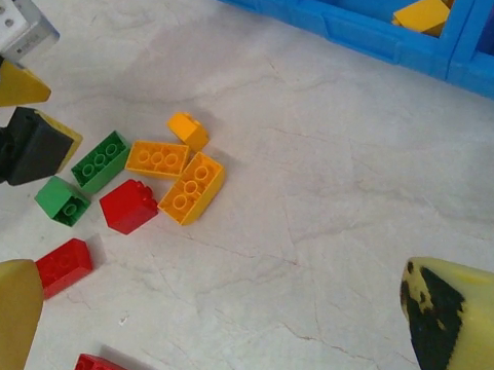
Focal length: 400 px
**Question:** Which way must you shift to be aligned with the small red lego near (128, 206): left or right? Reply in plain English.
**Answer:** Relative to the end effector, the small red lego near (128, 206) falls on the left.

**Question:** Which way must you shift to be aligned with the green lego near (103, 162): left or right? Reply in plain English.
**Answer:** Relative to the end effector, the green lego near (103, 162) falls on the left.

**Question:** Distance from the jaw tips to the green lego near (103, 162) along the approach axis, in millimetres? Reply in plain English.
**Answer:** In the gripper's forward direction, the gap from the tips to the green lego near (103, 162) measures 289 mm.

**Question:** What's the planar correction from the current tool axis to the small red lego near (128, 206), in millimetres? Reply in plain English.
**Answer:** To center the small red lego near (128, 206) on the tool axis, the gripper moves 80 mm to the left and 154 mm down.

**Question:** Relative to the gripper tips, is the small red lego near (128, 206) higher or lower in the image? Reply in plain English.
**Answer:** The small red lego near (128, 206) is higher in the image.

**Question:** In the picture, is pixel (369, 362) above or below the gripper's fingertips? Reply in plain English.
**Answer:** In the picture, pixel (369, 362) is below the gripper's fingertips.

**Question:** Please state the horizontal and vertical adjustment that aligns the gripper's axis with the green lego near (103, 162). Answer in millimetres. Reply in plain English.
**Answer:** To line the gripper up with the green lego near (103, 162) in its own frame, it should move 117 mm to the left and 144 mm down.

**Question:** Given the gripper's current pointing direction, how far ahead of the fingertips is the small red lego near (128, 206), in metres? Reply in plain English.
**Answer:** The gripper's remaining advance to be level with the small red lego near (128, 206) is 0.23 m.

